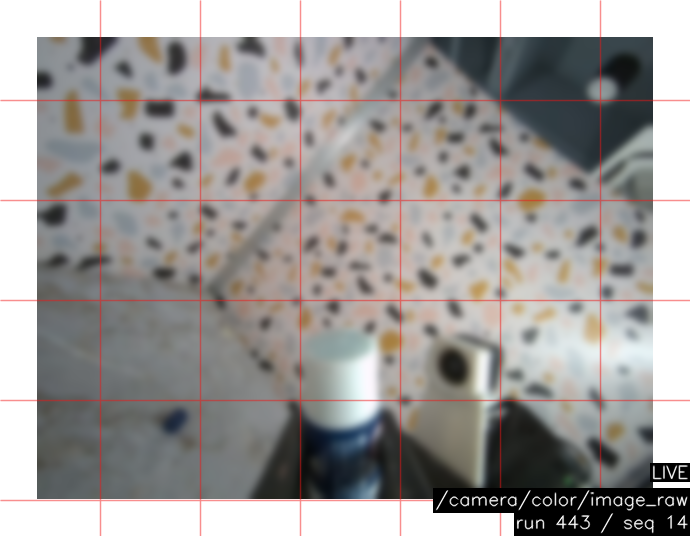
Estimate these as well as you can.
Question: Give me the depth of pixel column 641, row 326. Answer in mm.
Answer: 563 millimetres

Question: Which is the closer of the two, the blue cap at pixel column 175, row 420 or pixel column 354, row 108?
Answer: the blue cap at pixel column 175, row 420

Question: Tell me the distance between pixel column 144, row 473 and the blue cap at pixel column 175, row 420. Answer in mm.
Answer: 70 millimetres

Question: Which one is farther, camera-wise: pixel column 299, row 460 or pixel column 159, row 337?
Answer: pixel column 159, row 337

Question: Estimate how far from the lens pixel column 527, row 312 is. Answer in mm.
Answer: 627 millimetres

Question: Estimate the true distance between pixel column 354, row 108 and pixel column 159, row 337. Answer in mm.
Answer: 729 millimetres

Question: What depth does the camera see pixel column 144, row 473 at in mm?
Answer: 334 millimetres

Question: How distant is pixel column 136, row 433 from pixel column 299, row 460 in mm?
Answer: 444 millimetres

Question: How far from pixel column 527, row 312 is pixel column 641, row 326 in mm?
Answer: 219 millimetres

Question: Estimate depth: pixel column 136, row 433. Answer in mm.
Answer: 360 millimetres

